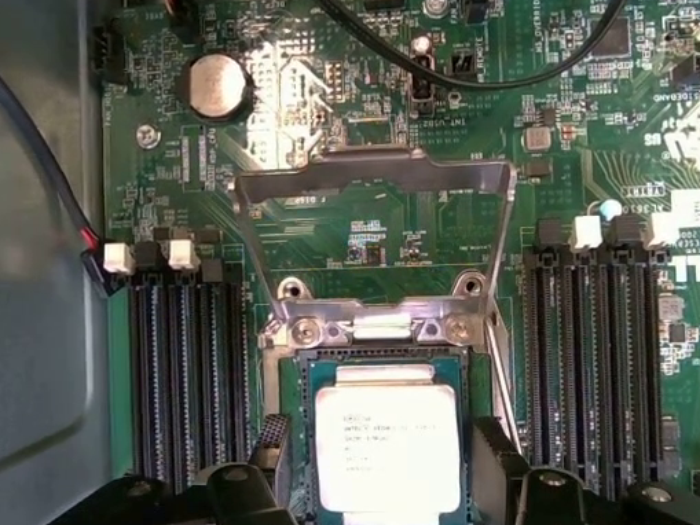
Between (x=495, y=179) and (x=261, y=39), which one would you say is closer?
(x=495, y=179)

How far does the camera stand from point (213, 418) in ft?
0.57

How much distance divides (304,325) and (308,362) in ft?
0.04

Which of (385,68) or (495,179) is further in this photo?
(385,68)

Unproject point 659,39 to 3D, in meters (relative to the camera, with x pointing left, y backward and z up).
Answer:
(-0.094, -0.165, 0.068)

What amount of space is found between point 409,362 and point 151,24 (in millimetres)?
139

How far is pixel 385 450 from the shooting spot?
162 mm

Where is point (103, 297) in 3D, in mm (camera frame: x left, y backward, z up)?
(80, -173, -11)

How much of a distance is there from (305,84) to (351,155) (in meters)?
0.07

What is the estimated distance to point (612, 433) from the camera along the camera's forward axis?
162 mm

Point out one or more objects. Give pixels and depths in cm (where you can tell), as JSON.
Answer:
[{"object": "socket", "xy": [307, 391], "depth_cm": 16.6}, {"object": "silver metal load plate", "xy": [376, 180]}, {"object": "cpu", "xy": [385, 445], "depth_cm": 16.2}, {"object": "green motherboard", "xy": [369, 243], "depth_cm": 17.2}]

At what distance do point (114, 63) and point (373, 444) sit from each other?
148 millimetres

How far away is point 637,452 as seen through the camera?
0.528ft

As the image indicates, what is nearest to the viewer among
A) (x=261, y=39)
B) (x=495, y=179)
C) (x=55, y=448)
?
(x=495, y=179)

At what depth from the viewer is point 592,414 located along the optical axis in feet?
0.53

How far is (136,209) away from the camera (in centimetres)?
17.9

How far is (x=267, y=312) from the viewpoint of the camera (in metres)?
0.17

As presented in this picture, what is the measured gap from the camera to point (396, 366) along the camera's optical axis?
6.43 inches
